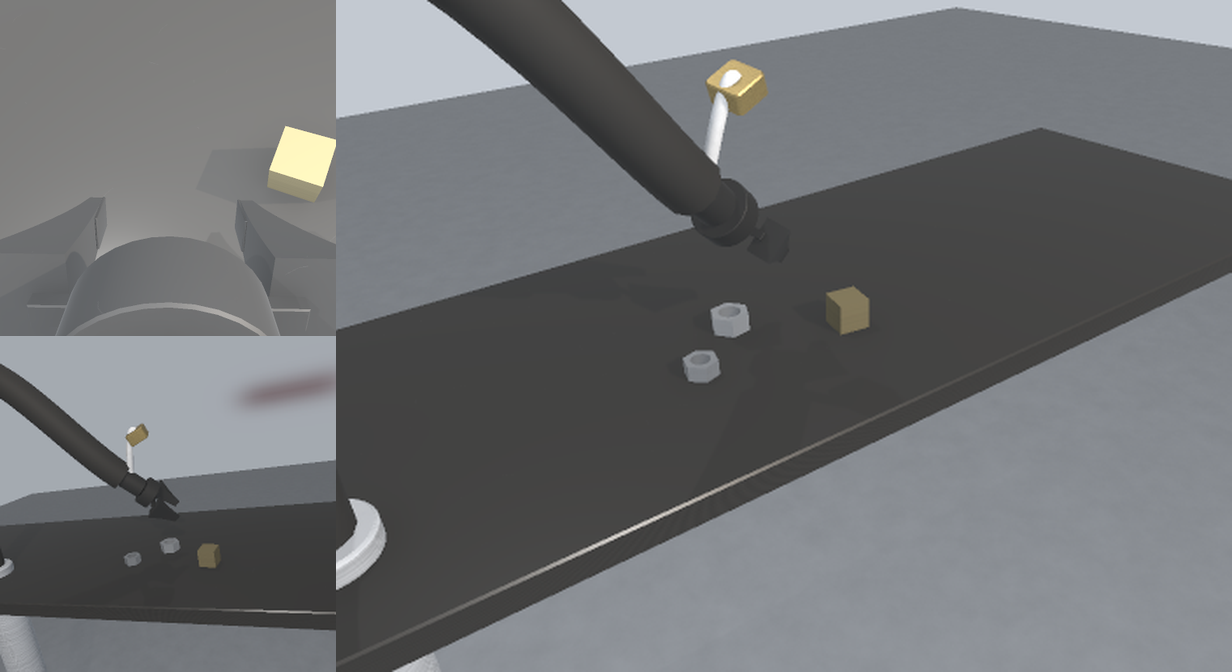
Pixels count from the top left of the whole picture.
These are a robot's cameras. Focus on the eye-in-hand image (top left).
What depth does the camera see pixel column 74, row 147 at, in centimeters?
about 31.3 cm
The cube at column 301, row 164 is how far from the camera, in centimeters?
about 23.0 cm
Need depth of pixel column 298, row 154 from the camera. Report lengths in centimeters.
about 23.2 cm
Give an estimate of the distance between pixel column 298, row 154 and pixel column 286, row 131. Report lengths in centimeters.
about 1.8 cm
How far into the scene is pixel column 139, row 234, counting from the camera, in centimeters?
about 27.1 cm
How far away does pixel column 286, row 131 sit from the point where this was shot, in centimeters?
about 24.0 cm
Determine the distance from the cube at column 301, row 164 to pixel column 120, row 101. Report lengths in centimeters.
about 16.8 cm
